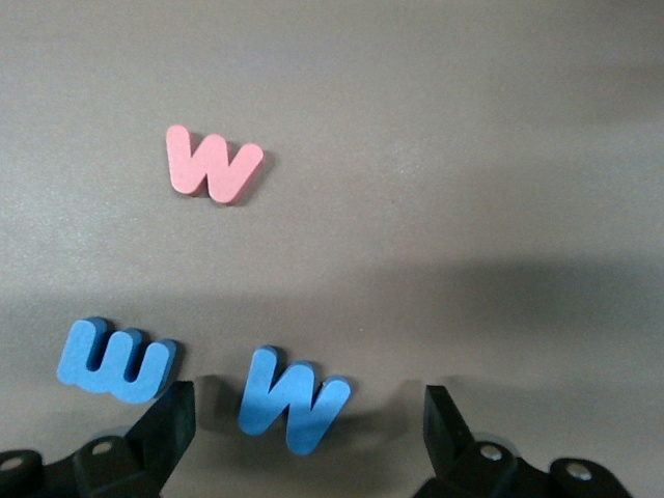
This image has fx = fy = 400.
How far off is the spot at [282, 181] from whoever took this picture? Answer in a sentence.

From where the picture was taken, the spot at [282, 181] is about 6.2 inches away.

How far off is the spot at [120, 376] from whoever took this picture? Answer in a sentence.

From where the picture was taken, the spot at [120, 376] is about 5.7 inches away.

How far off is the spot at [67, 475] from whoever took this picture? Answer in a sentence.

From where the picture was taken, the spot at [67, 475] is about 4.1 inches away.

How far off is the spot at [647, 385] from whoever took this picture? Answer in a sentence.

From where the picture was taken, the spot at [647, 385] is about 6.5 inches away.

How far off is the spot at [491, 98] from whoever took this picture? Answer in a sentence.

From where the picture was taken, the spot at [491, 98] is about 6.4 inches away.

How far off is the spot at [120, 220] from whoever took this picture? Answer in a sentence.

From where the picture was taken, the spot at [120, 220] is about 6.0 inches away.

